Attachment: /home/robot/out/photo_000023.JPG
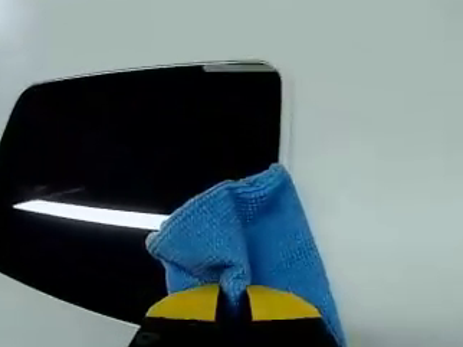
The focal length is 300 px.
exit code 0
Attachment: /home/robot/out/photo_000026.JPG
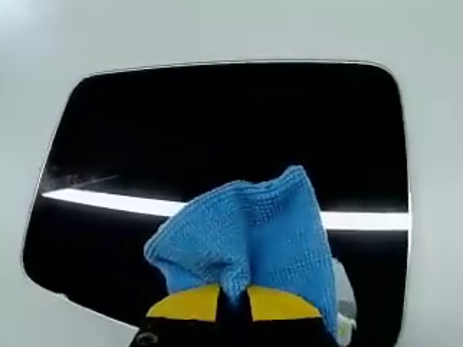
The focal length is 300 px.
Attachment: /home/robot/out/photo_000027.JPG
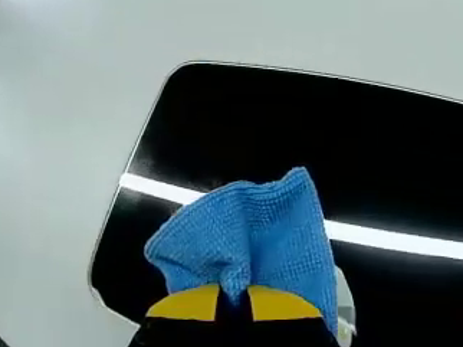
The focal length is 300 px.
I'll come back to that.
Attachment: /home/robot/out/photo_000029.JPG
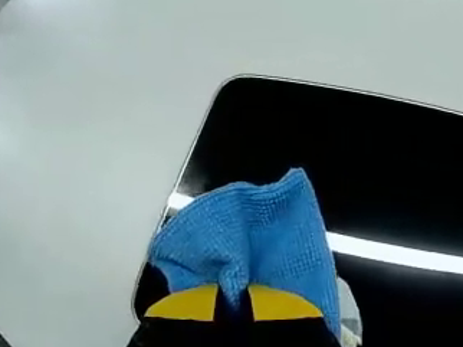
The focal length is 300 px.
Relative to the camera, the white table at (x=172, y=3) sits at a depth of 25.1 centimetres.
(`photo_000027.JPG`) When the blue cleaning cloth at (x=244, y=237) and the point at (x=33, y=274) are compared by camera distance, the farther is the point at (x=33, y=274).
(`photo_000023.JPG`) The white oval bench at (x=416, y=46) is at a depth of 17.8 centimetres.
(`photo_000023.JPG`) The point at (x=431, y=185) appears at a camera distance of 14.4 centimetres.
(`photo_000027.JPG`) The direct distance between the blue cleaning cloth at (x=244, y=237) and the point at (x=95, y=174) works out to 11.7 centimetres.
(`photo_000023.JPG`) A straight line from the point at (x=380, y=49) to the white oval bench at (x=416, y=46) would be 3.2 centimetres long.
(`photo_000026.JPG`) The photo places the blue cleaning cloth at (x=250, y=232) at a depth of 11.9 centimetres.
